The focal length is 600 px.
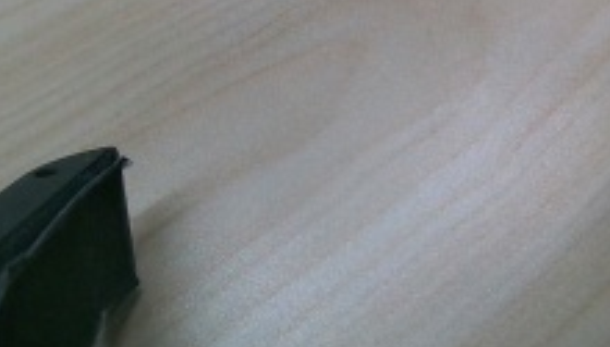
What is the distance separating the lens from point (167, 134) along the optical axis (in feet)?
0.377

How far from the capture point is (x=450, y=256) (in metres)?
0.102

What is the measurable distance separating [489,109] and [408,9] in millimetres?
28

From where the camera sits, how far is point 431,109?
4.42 inches

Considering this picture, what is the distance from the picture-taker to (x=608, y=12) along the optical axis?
117 mm

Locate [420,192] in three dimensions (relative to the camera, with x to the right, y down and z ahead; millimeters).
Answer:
(21, 3, 106)

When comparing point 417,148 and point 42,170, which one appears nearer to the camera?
point 42,170

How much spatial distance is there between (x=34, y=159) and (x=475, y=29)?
0.088 meters

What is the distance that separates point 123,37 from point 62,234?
0.204 ft

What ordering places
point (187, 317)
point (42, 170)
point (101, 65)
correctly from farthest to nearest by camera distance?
point (101, 65)
point (187, 317)
point (42, 170)

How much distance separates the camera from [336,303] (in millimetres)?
100

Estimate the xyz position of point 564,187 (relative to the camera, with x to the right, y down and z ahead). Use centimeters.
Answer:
(4.6, 0.3, 10.4)

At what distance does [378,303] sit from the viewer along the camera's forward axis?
0.100 metres

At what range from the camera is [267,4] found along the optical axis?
0.409 ft

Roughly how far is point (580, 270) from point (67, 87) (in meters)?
0.100

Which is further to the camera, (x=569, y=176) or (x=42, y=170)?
(x=569, y=176)

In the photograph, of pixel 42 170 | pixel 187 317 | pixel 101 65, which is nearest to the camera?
pixel 42 170

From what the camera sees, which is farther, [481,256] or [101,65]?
[101,65]

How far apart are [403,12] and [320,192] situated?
0.140 ft

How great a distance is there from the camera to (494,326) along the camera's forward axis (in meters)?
0.097

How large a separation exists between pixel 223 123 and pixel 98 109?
0.024 m

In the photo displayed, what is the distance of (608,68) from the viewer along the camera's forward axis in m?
0.112

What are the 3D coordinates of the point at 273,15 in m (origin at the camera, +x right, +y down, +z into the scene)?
(-0.006, -0.033, 0.123)
